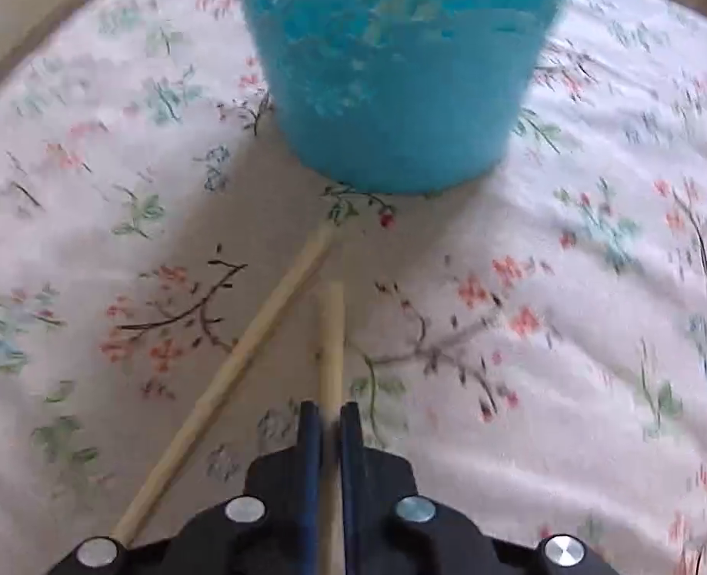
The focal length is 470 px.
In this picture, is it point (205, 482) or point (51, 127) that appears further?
point (51, 127)

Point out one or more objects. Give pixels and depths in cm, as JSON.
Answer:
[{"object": "floral tablecloth", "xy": [601, 326], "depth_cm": 14.6}, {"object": "teal perforated holder", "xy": [393, 3], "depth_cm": 8.4}]

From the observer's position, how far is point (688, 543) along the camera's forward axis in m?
0.106

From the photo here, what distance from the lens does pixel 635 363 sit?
0.455 ft

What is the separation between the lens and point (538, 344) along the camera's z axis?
0.144 metres

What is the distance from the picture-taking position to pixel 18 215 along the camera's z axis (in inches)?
6.95

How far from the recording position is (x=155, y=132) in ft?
0.642

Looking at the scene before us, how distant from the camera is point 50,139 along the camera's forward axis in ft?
0.653

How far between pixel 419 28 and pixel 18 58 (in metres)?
1.318

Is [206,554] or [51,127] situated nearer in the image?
[206,554]

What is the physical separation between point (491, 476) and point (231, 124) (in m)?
0.173

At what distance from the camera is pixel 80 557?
0.059m

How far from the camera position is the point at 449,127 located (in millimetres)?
120

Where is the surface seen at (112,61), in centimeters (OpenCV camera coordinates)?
(-13.8, -13.3, 22.6)

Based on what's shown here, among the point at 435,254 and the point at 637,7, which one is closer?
the point at 435,254

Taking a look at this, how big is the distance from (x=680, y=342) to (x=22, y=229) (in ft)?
0.891

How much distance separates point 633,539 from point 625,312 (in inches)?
3.05

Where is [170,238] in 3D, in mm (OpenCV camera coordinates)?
(-69, -19, 168)
